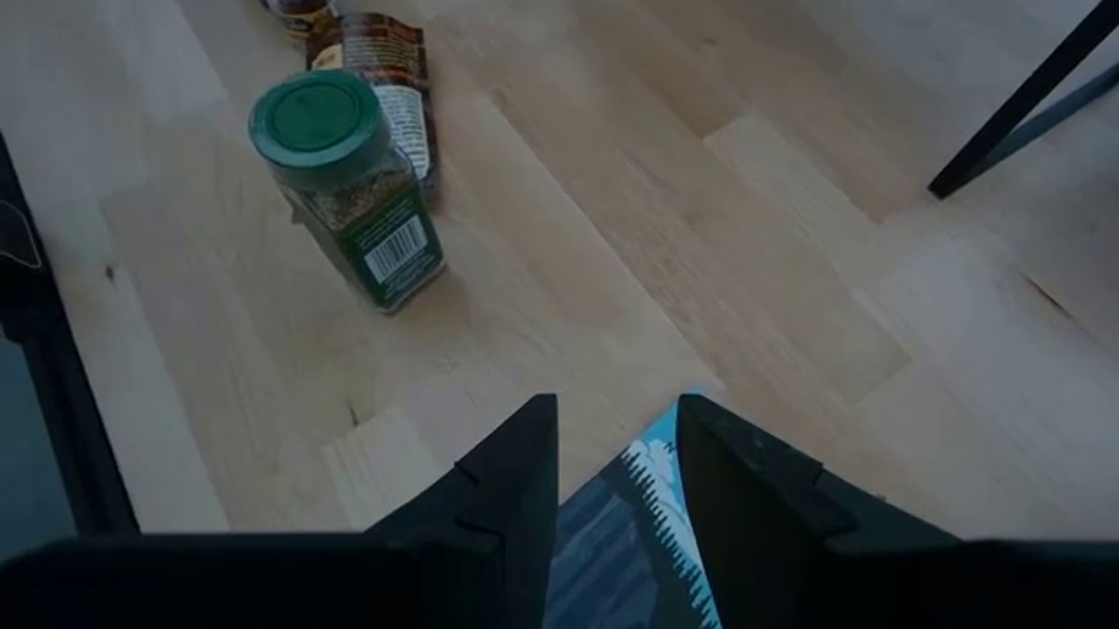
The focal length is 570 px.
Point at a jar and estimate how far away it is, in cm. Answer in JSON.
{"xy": [320, 133], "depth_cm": 19.7}
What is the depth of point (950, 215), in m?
0.311
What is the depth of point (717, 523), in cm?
8.4
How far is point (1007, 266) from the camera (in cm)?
29.8
